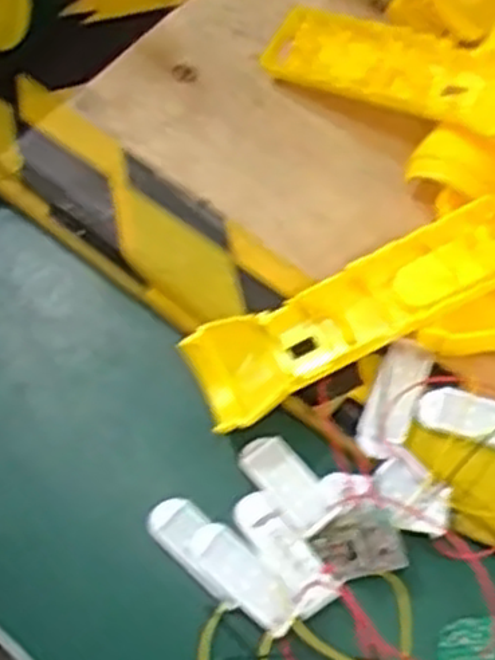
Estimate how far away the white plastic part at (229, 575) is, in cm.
38.2
